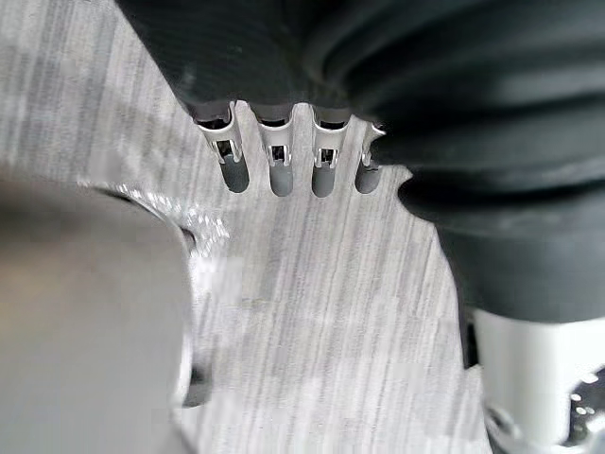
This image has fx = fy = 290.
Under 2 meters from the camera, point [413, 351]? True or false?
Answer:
True.
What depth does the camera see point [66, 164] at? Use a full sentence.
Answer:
The camera sees point [66, 164] at a depth of 0.428 meters.
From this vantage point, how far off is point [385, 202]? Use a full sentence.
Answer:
The range from the camera to point [385, 202] is 0.616 meters.
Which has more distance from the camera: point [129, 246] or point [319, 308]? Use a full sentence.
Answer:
For point [319, 308] versus point [129, 246], the deeper object is point [319, 308].
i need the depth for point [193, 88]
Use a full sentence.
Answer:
Point [193, 88] sits 0.081 meters from the camera.
